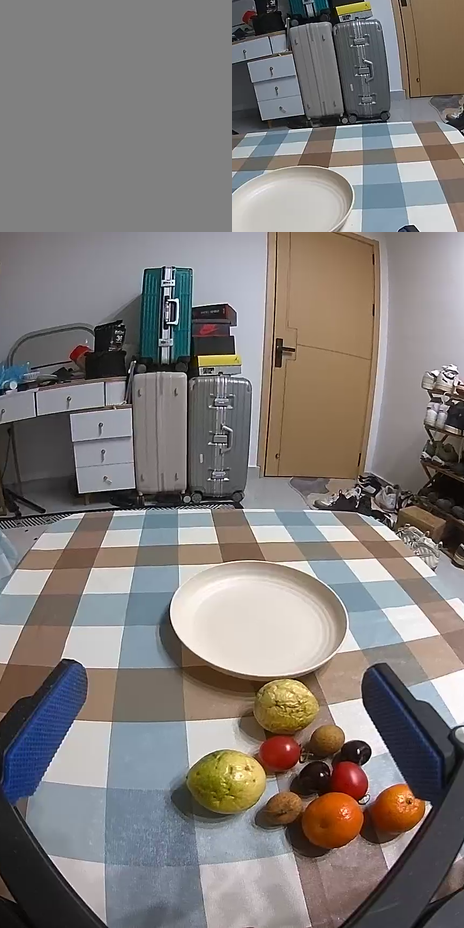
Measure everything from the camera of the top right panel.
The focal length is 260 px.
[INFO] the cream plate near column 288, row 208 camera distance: 0.37 m
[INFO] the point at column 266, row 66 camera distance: 1.84 m
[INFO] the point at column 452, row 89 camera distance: 2.52 m
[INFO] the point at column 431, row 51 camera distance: 2.39 m
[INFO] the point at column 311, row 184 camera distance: 0.42 m
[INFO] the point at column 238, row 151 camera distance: 0.60 m
